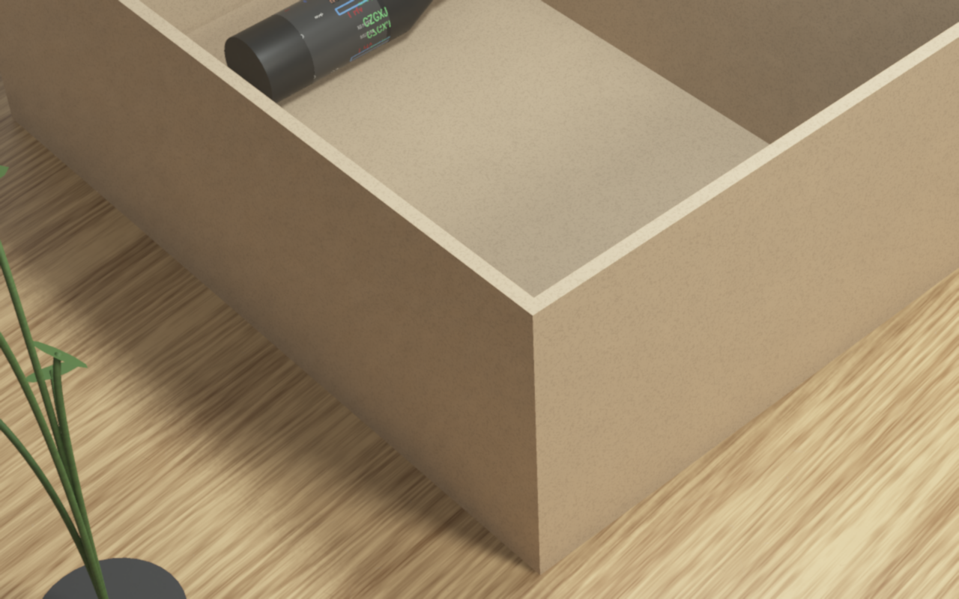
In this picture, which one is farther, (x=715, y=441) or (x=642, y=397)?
(x=715, y=441)

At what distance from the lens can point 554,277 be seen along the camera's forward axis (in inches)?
54.49

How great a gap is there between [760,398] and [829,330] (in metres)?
0.065

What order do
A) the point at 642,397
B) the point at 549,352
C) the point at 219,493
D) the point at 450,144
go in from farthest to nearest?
the point at 450,144, the point at 219,493, the point at 642,397, the point at 549,352

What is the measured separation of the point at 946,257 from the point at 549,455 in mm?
372

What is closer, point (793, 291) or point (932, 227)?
point (793, 291)

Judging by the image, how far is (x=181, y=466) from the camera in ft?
4.191

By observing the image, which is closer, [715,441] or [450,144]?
[715,441]

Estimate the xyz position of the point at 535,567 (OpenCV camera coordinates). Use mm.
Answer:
(34, 161, 1204)

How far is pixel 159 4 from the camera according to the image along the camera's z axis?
5.138 ft

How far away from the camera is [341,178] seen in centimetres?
114.6

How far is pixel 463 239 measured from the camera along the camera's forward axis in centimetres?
141.5

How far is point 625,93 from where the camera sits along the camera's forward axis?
1.526 metres

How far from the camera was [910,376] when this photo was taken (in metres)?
1.309

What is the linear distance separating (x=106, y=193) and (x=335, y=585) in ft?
1.318

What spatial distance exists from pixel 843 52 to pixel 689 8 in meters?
0.149

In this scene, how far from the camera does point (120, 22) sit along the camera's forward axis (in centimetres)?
128.1

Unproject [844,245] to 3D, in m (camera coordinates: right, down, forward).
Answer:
(0.227, -0.034, 1.247)

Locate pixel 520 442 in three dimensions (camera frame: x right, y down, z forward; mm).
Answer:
(23, 81, 1136)

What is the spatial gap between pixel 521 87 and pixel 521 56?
0.126 feet

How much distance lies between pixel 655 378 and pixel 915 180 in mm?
230

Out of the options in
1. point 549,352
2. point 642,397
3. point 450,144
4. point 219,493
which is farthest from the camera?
point 450,144

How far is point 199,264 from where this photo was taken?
1.385 m
